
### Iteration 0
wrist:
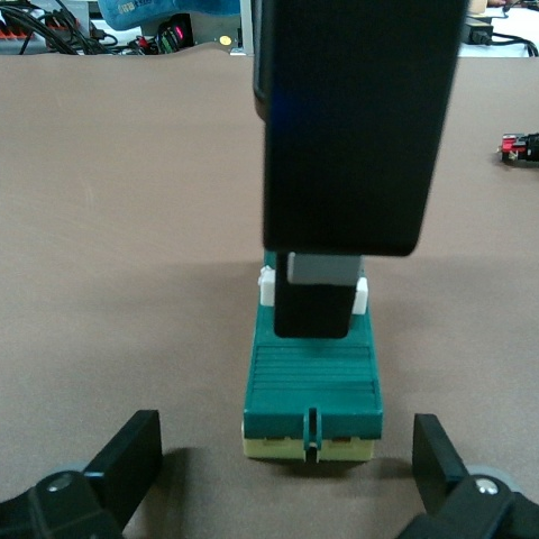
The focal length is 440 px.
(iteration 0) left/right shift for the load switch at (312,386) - 10 mm right

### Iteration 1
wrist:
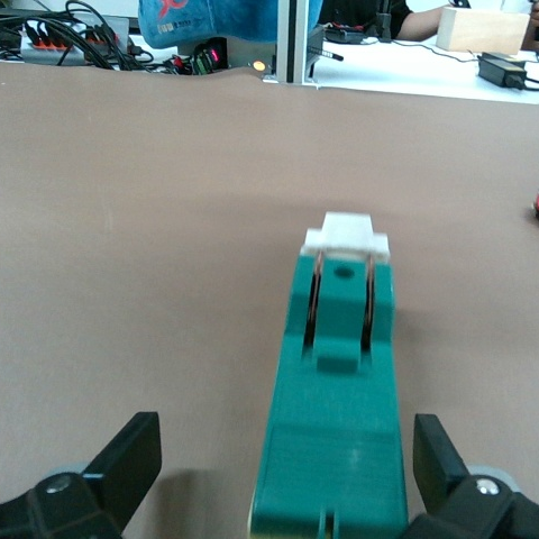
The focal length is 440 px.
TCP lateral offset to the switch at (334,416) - 17 mm right
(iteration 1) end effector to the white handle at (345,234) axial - 42 mm
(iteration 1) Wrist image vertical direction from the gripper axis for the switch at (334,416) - Up
